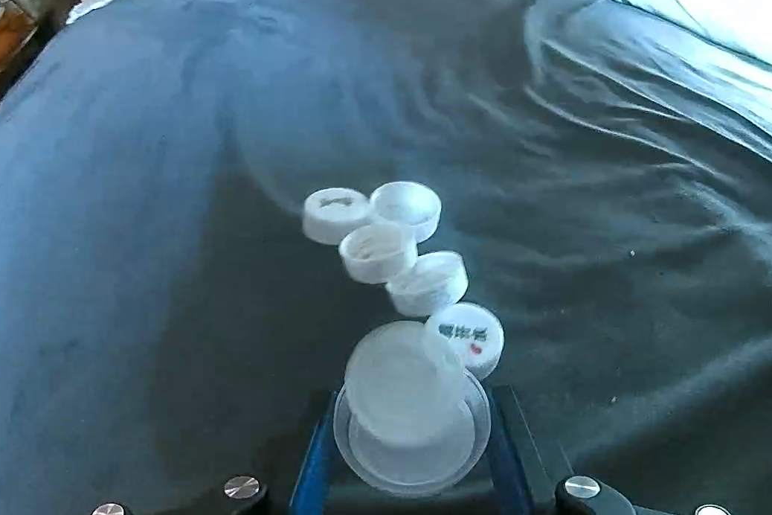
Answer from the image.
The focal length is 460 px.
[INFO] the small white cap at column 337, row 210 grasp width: 3.0cm
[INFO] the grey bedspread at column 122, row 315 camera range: 18.4cm
